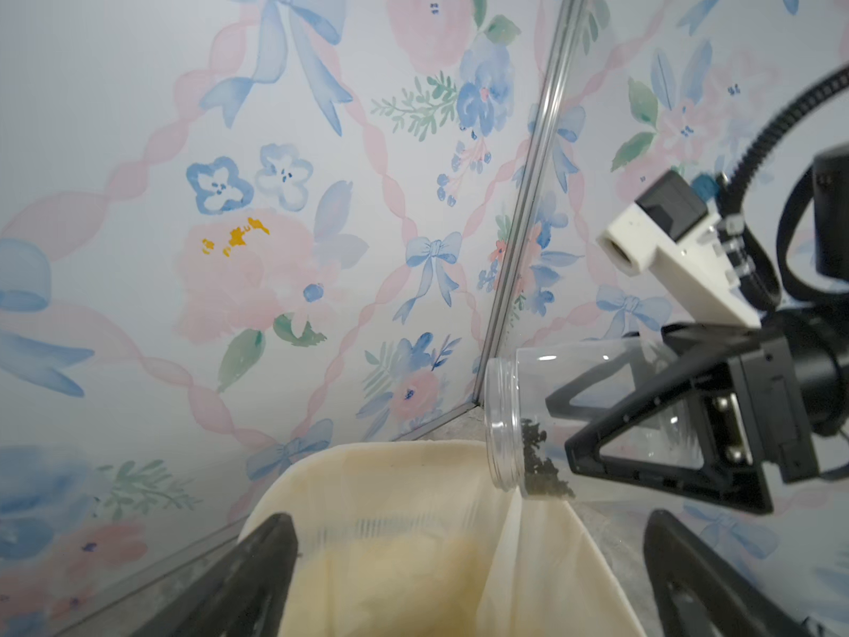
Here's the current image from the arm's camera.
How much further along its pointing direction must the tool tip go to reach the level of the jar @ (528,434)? 3.2 inches.
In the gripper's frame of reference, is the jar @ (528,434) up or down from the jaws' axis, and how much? It's 1.8 inches down in the gripper's frame.
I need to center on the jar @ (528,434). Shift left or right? Right, no doubt.
